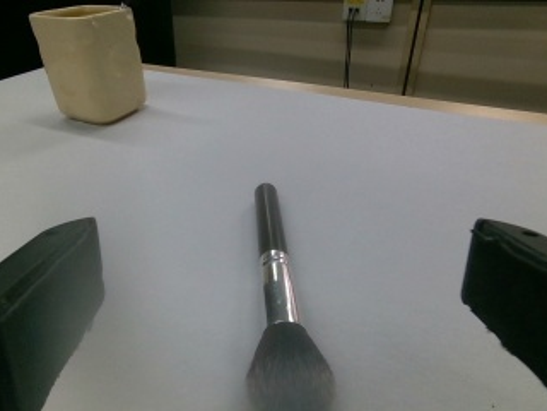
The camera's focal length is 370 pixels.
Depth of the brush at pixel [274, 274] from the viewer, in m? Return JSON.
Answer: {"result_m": 0.194}
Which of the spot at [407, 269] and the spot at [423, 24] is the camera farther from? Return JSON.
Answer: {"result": "spot at [423, 24]"}
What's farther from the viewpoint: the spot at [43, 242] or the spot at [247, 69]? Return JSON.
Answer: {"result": "spot at [247, 69]"}
